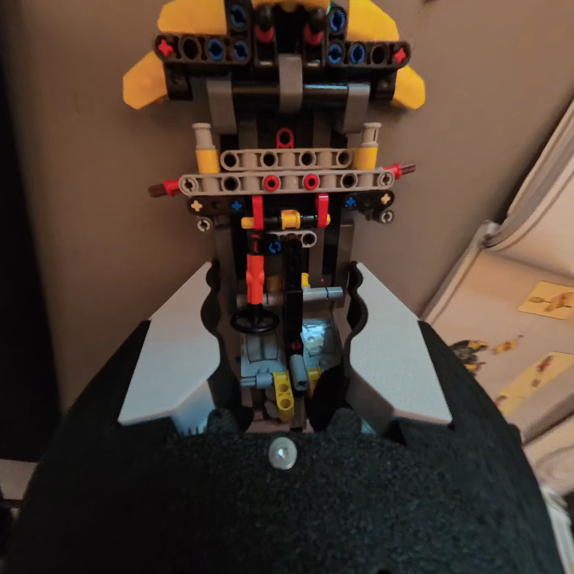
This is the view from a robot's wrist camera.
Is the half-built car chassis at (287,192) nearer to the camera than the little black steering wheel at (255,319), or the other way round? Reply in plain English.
The half-built car chassis.
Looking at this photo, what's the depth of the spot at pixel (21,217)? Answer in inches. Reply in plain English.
About 4.9 inches from the camera.
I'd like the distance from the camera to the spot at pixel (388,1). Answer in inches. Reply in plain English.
The camera is 3.8 inches from the spot at pixel (388,1).
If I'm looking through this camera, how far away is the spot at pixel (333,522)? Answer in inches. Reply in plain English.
1.6 inches from the camera.
